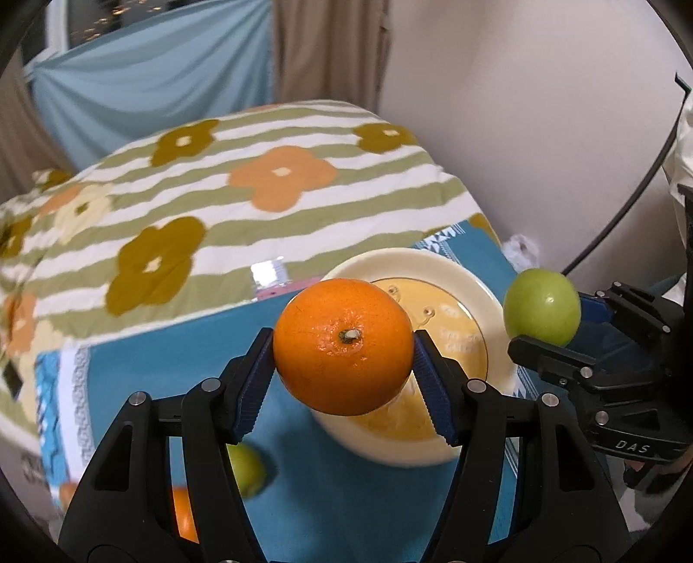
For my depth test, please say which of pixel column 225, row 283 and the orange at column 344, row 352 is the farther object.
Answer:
Checking pixel column 225, row 283 against the orange at column 344, row 352, the farther from the camera turns out to be pixel column 225, row 283.
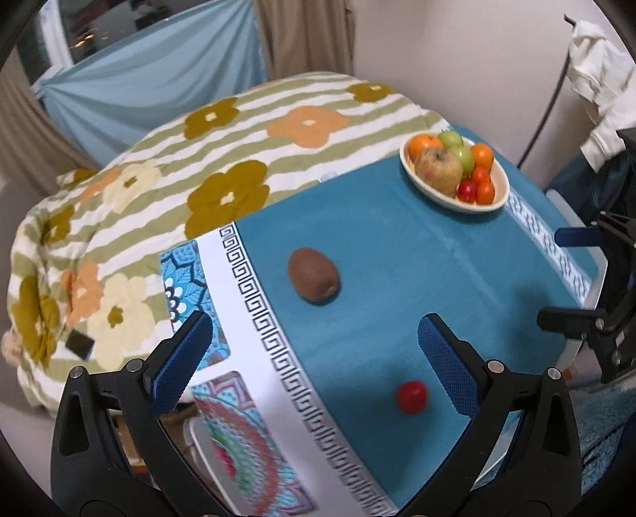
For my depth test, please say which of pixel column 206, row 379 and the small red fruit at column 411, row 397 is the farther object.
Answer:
Checking pixel column 206, row 379 against the small red fruit at column 411, row 397, the farther from the camera turns out to be pixel column 206, row 379.
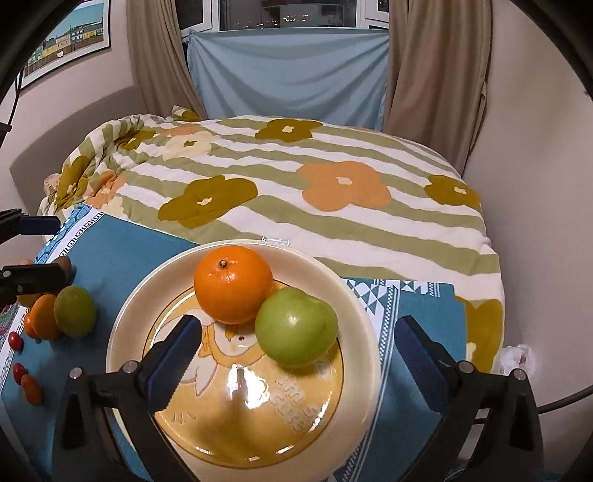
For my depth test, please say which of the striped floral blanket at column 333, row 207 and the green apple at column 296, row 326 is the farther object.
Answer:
Checking the striped floral blanket at column 333, row 207 against the green apple at column 296, row 326, the farther from the camera turns out to be the striped floral blanket.
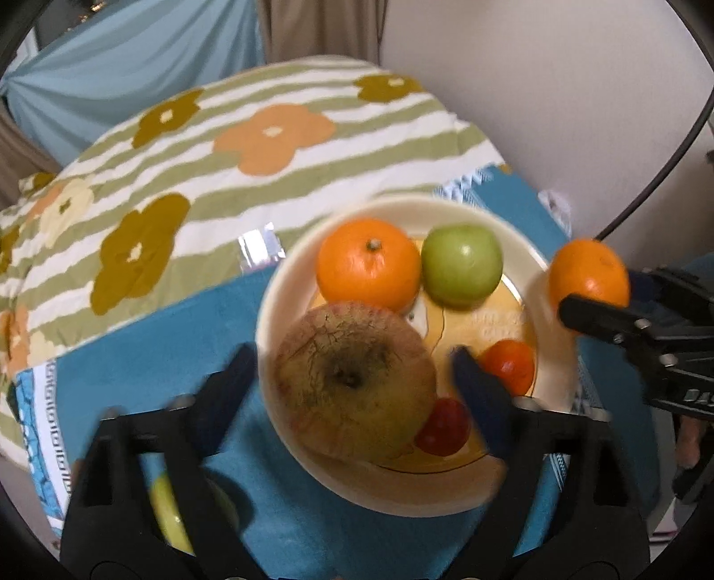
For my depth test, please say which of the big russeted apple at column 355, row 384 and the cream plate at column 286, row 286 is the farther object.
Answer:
Checking the big russeted apple at column 355, row 384 against the cream plate at column 286, row 286, the farther from the camera turns out to be the cream plate.
